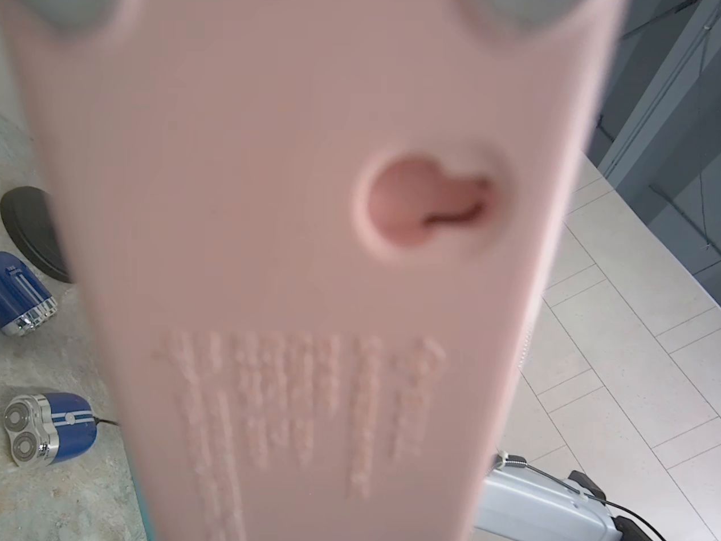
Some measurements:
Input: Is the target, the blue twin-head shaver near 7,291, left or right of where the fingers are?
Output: left
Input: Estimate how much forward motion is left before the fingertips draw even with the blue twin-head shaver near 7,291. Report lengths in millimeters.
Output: approximately 233 millimeters
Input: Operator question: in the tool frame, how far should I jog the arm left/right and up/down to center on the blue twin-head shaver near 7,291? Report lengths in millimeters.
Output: left: 261 millimeters, down: 47 millimeters
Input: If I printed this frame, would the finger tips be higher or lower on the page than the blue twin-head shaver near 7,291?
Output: lower
